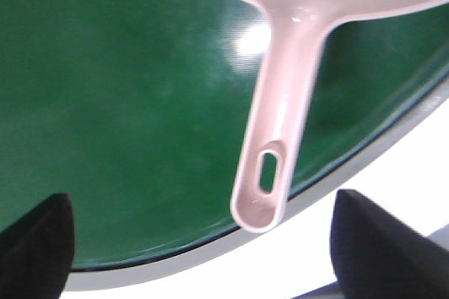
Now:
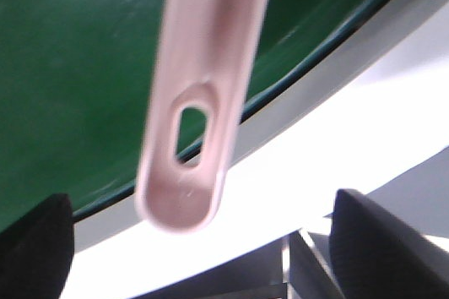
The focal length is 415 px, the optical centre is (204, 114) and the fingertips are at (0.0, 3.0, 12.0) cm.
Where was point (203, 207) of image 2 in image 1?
[270, 217]
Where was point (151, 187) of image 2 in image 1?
[241, 199]
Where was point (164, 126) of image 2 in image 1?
[251, 160]
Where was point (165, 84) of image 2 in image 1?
[254, 135]
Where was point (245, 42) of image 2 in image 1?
[294, 119]
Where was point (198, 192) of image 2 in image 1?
[268, 208]
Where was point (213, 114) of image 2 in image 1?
[281, 159]
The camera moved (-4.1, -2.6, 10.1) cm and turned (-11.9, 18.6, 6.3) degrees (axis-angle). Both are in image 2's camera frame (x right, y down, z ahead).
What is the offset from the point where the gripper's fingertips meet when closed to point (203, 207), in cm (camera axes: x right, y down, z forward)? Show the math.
Same point in image 1: (270, 217)
Lens distortion: small
With the camera's turn undone = (270, 217) rotated by (11.9, -18.6, -6.3) degrees = (140, 128)
Disparity in y = 128 - 207 = -79 px
Pixels from centre = 128 - 114 = 14 px
Depth = (focal length * move down - pixels from centre * move ahead) / disparity = (415 * (-2.6) - 14 * 10.1) / (-79) = (-1079 - 141.4) / (-79) = -1220.4 / (-79) = 15.4 cm
Right of the camera = (x - centre x) * depth / focal length = (203 - 204) * 15.4 / 415 = 0.0 cm
Down from the camera = (y - centre y) * depth / focal length = (207 - 114) * 15.4 / 415 = 3.5 cm
Offset = (right, down, depth) - fingertips = (0.0, 3.5, 15.4) - (0.0, 3.0, 12.0) = (0.0, 0.5, 3.4) cm
Would the fingertips close on that exact spot? no
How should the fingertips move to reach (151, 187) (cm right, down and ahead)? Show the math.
Same point in image 1: (241, 199)
Lens distortion: small
With the camera's turn undone = (241, 199) rotated by (11.9, -18.6, -6.3) degrees = (109, 115)
Disparity in y = 115 - 187 = -72 px
Pixels from centre = 115 - 114 = 1 px
Depth = (focal length * move down - pixels from centre * move ahead) / disparity = (415 * (-2.6) - 1 * 10.1) / (-72) = (-1079 - 10.1) / (-72) = -1089.1 / (-72) = 15.1 cm
Right of the camera = (x - centre x) * depth / focal length = (151 - 204) * 15.1 / 415 = -1.9 cm
Down from the camera = (y - centre y) * depth / focal length = (187 - 114) * 15.1 / 415 = 2.7 cm
Offset = (right, down, depth) - fingertips = (-1.9, 2.7, 15.1) - (0.0, 3.0, 12.0) = (-1.9, -0.3, 3.1) cm
Would the fingertips close on that exact spot? no
